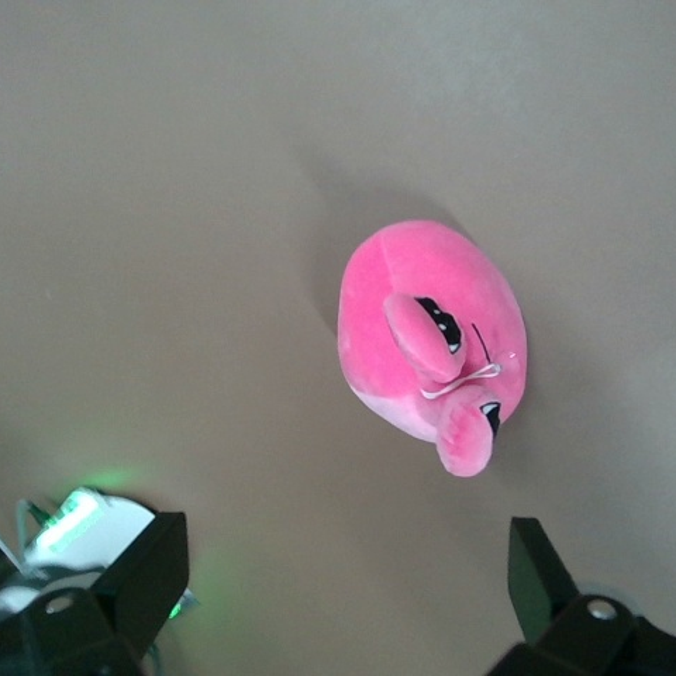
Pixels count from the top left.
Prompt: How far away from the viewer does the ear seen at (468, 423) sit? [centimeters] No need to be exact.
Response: About 34 centimeters.

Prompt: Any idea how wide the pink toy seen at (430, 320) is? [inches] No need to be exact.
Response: About 7 inches.

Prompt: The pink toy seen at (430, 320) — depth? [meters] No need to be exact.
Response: About 0.33 meters.

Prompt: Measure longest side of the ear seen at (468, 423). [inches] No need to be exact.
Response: About 2 inches.

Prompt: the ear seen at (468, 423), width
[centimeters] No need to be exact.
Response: About 4 centimeters.

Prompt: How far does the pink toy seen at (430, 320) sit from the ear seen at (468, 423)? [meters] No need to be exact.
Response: About 0.07 meters.

